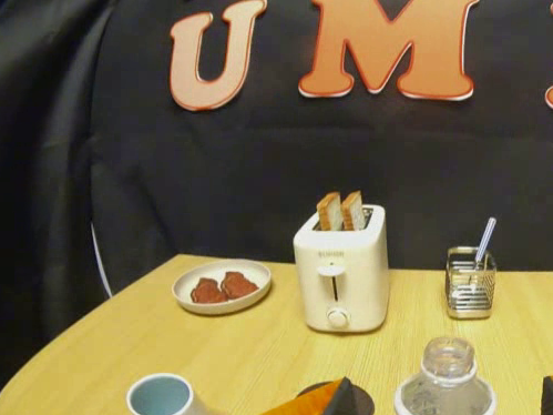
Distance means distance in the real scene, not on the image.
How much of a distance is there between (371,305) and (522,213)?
0.40 m

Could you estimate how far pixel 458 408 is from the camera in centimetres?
13.6

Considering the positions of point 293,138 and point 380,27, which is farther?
point 293,138

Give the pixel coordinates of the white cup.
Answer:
(167, 408)

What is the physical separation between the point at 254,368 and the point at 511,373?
0.32 meters

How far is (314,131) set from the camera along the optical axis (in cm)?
75.5

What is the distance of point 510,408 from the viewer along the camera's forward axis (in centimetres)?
26.2

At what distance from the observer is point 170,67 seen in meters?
0.92

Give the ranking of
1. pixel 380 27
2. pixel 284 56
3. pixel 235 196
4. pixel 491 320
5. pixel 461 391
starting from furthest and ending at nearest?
pixel 235 196, pixel 284 56, pixel 380 27, pixel 491 320, pixel 461 391

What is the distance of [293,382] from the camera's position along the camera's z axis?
38.7 cm

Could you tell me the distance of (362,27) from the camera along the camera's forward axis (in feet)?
2.18

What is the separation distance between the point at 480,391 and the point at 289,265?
2.306 ft

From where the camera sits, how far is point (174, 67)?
914 mm

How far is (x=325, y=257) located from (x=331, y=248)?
0.061ft

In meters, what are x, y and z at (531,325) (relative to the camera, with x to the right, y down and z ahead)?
(0.366, 0.208, 0.416)

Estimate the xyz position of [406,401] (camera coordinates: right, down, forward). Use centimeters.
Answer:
(5.6, 11.4, 15.3)

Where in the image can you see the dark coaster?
(361, 403)

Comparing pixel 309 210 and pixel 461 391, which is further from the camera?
pixel 309 210

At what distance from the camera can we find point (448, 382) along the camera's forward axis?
14.2 cm
